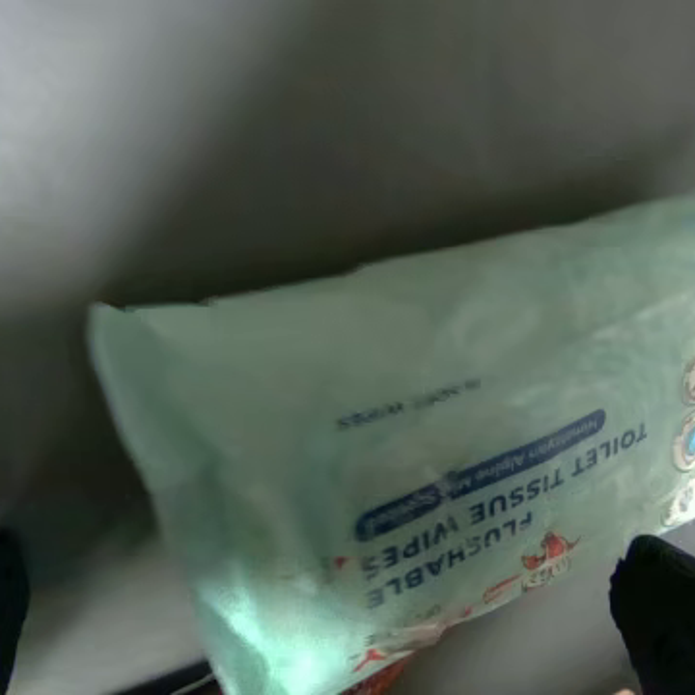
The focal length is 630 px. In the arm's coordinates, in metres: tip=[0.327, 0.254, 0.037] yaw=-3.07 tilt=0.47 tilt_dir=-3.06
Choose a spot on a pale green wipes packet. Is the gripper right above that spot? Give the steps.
Pale green wipes packet: pixel (416, 425)
Where the gripper would land: (308, 569)
Gap right in the picture: about 0.017 m
Gap up in the picture: about 0.023 m
Picture right, in the arm's axes = (cos(yaw), sin(yaw)) = (cos(-3.07), sin(-3.07)) = (-0.997, -0.072)
Picture up, in the arm's axes = (-sin(yaw), cos(yaw)) = (0.072, -0.997)
Move = gap right * picture right + gap up * picture up = 0.017 * (-0.997, -0.072) + 0.023 * (0.072, -0.997) = (-0.015, -0.024) m
Goal = tip + move = (0.327, 0.254) + (-0.015, -0.024) = (0.312, 0.230) m
Distance to move = sqrt((-0.015)^2 + (-0.024)^2) = 0.028 m
Lined up (within 0.02 m)? 0.028 >= 0.02, so no
